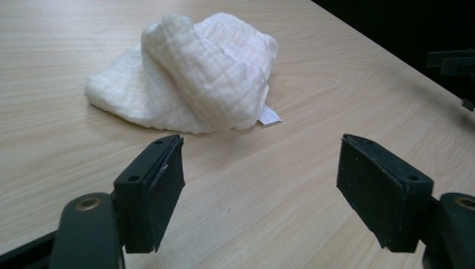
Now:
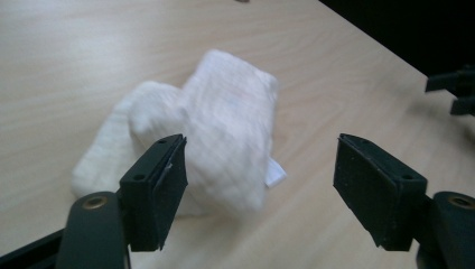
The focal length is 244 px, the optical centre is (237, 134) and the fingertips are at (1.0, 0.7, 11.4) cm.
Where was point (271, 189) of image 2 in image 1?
[266, 128]
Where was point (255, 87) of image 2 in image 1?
[256, 42]
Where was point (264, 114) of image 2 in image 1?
[263, 63]
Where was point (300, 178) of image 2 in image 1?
[295, 126]
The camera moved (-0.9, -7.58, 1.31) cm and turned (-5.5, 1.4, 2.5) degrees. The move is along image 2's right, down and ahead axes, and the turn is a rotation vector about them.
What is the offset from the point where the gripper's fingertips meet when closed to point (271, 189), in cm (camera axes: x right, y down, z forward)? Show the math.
Match in image 1: (266, 128)
Lens distortion: small
Without the rotation = (266, 128) rotated by (5.5, -1.4, -2.5) degrees = (259, 103)
Shift in y = 103 − 189 = -86 px
Pixels from centre = 103 − 134 = -31 px
Depth = (focal length × move down − pixels from centre × move ahead) / shift = (244 × (-7.58) − (-31) × 1.31) / (-86) = (-1849.52 − (-40.61)) / (-86) = -1808.91 / (-86) = 21.0 cm
Right of the camera = (x − centre x) × depth / focal length = (271 − 237) × 21.0 / 244 = 2.9 cm
Down from the camera = (y − centre y) × depth / focal length = (189 − 134) × 21.0 / 244 = 4.7 cm
From the fingertips = (right, down, depth) − fingertips = (2.9, 4.7, 21.0) − (1.0, 0.7, 11.4) = (1.9, 4.0, 9.6) cm
Between the fingers? no
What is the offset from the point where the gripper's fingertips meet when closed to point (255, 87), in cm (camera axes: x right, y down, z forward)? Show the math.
Match in image 1: (256, 42)
Lens distortion: small
Without the rotation = (256, 42) rotated by (5.5, -1.4, -2.5) degrees = (246, 14)
Shift in y = 14 − 87 = -73 px
Pixels from centre = 14 − 134 = -120 px
Depth = (focal length × move down − pixels from centre × move ahead) / shift = (244 × (-7.58) − (-120) × 1.31) / (-73) = (-1849.52 − (-157.2)) / (-73) = -1692.32 / (-73) = 23.2 cm
Right of the camera = (x − centre x) × depth / focal length = (255 − 237) × 23.2 / 244 = 1.7 cm
Down from the camera = (y − centre y) × depth / focal length = (87 − 134) × 23.2 / 244 = -4.5 cm
From the fingertips = (right, down, depth) − fingertips = (1.7, -4.5, 23.2) − (1.0, 0.7, 11.4) = (0.7, -5.2, 11.8) cm
Between the fingers? no
